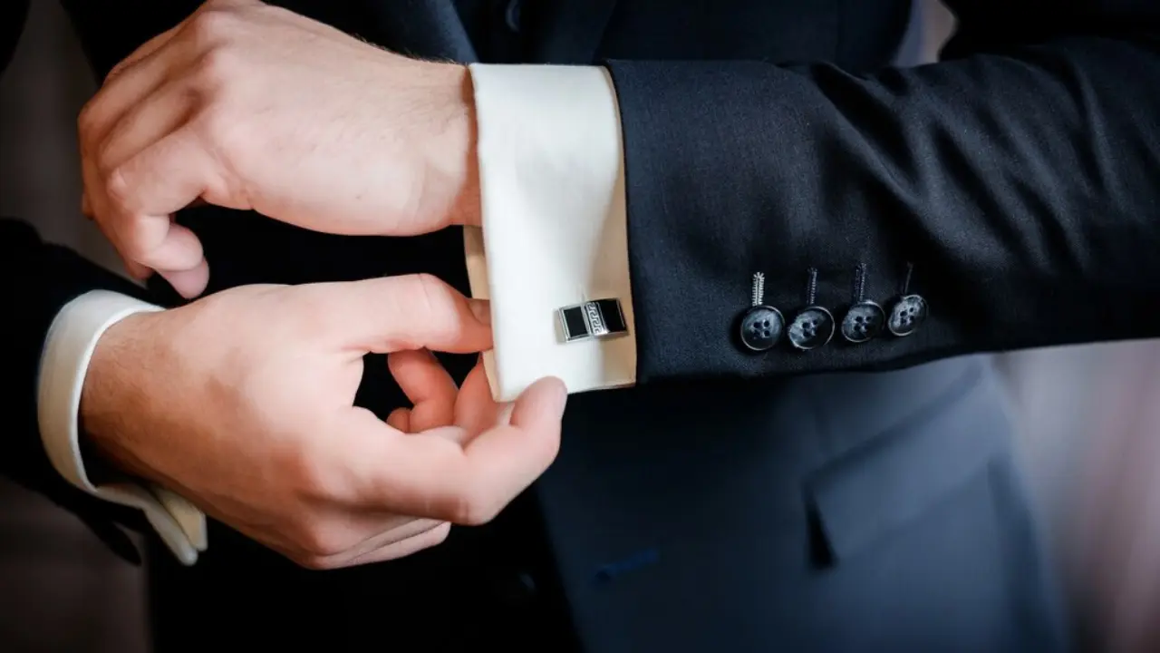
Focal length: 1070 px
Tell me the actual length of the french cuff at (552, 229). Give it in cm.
11.0 cm

